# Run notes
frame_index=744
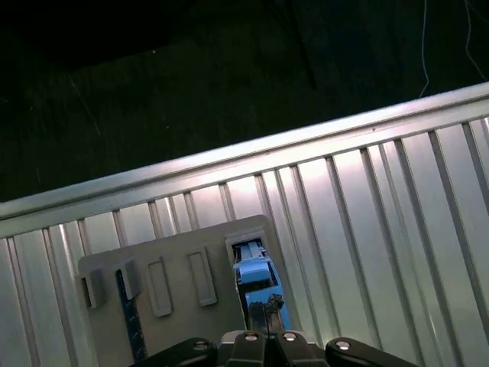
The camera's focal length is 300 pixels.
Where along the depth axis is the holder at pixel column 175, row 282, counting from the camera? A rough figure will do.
Approximately 12 inches
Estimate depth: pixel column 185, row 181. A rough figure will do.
Approximately 13 inches
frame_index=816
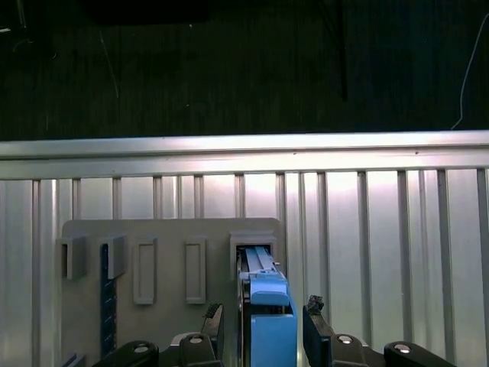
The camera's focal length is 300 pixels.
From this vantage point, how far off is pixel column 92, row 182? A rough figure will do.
Approximately 11 inches
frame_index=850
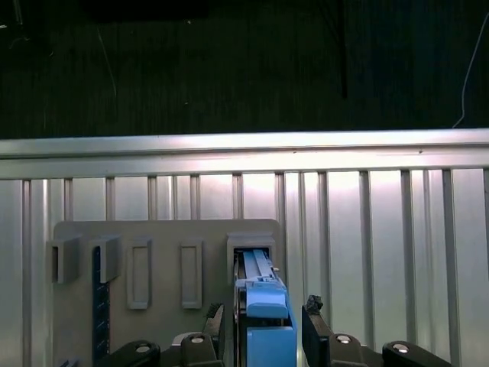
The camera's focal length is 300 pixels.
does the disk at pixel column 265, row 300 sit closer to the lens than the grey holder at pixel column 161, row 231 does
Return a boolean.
True
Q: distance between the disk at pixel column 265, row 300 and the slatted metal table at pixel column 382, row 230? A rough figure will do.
Approximately 8 inches
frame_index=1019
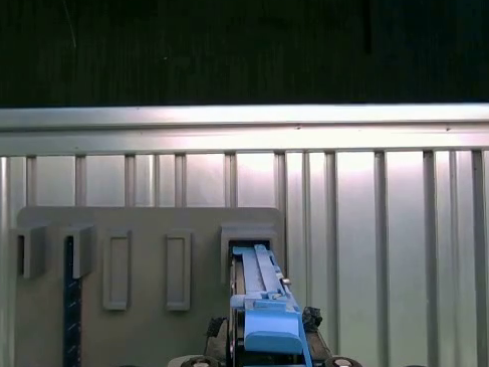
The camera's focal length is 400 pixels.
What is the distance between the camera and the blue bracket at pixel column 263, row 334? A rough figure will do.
Approximately 5 inches
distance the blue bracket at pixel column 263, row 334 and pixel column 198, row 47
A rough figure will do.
Approximately 42 inches
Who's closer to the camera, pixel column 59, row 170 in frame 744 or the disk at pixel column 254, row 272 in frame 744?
The disk at pixel column 254, row 272 in frame 744
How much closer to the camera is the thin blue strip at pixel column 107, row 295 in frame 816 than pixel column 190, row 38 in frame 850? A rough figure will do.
33 inches
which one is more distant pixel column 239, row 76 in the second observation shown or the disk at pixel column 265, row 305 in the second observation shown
Pixel column 239, row 76 in the second observation shown
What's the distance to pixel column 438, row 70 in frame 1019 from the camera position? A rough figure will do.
Approximately 44 inches
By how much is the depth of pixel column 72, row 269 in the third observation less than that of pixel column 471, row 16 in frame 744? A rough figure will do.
36 inches
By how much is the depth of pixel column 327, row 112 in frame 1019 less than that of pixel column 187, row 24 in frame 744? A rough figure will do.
33 inches
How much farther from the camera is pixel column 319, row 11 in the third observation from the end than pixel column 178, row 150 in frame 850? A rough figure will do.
33 inches
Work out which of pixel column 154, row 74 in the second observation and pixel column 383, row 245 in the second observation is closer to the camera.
Pixel column 383, row 245 in the second observation
